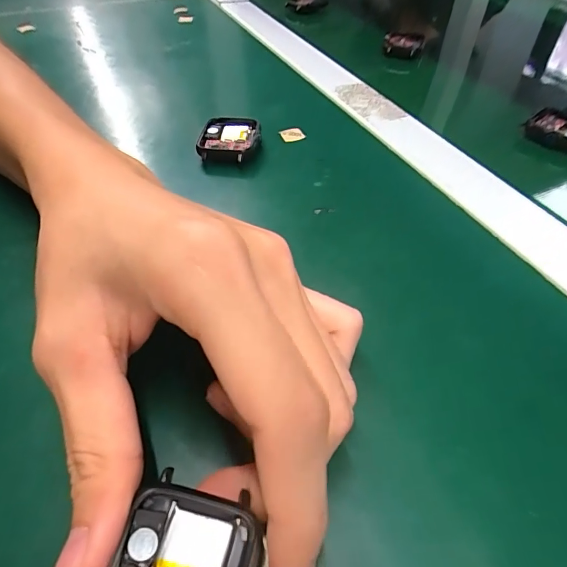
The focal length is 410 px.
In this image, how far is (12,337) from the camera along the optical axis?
0.17m

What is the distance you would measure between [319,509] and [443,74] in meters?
0.85

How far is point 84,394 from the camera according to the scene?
113 mm

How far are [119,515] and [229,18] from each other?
1.706 ft

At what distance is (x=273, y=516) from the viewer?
0.09 m

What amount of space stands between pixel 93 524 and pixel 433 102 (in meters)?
0.89

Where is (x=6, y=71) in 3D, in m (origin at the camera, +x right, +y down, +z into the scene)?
(-0.149, -0.114, 0.220)

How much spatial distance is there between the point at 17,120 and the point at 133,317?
0.13 meters

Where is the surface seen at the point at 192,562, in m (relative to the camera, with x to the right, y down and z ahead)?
(-0.023, 0.072, 0.106)

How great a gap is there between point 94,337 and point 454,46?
2.686ft

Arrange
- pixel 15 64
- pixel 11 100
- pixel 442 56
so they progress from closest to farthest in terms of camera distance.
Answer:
pixel 11 100, pixel 15 64, pixel 442 56

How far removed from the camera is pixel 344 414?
0.11m

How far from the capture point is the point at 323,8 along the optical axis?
1.644 ft

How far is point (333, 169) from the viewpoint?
0.25 metres

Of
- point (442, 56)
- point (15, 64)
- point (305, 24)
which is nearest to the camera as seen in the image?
point (15, 64)

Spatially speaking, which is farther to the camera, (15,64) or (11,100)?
(15,64)

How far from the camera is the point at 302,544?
0.312 ft

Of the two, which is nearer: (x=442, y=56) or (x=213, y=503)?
(x=213, y=503)

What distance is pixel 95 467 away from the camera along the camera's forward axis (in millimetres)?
104

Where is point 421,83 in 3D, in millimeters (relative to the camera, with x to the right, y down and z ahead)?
(255, -370, 758)

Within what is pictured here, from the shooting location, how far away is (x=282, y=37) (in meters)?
0.45

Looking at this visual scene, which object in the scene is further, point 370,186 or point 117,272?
point 370,186
